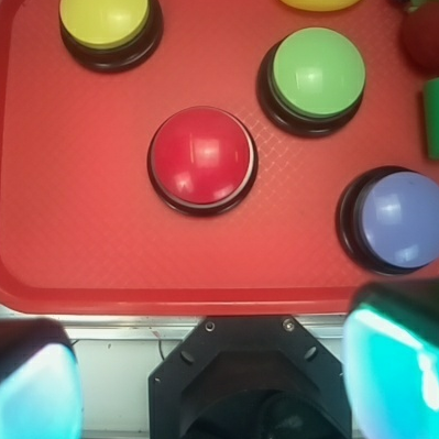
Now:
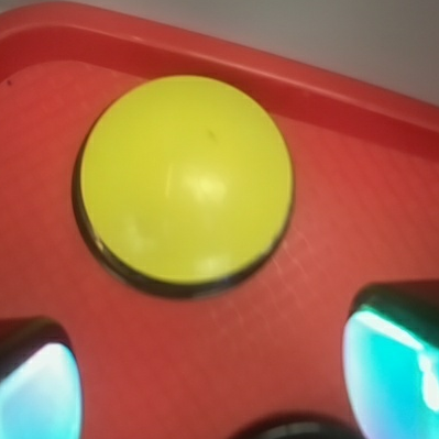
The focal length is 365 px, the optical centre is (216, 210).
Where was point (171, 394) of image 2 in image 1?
[128, 117]
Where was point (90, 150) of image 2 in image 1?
[62, 6]
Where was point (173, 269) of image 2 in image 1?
[104, 39]
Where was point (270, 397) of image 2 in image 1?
[176, 109]
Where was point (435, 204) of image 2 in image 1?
[243, 1]
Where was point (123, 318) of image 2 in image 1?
[98, 89]
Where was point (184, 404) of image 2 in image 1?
[135, 120]
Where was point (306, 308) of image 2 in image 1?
[184, 64]
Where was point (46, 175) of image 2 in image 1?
[49, 39]
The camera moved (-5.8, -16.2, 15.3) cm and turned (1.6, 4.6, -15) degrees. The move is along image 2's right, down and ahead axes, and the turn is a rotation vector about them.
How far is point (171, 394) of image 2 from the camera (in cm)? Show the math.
Match in image 1: (128, 117)
Lens distortion: small
Corrected for the turn = (128, 117) rotated by (-1.6, -4.6, 15) degrees = (124, 102)
Parallax in y = 102 - 394 = -292 px
Pixels from centre = 102 - 210 = -108 px
Depth = (focal length * move down - pixels from centre * move ahead) / parallax = (365 * (-16.2) - (-108) * 15.3) / (-292) = (-5913 - (-1652.4)) / (-292) = -4260.6 / (-292) = 14.6 cm
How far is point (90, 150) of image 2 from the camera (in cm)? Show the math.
Match in image 1: (62, 6)
Lens distortion: too large to triangulate
Estimated depth ≈ 11.7 cm
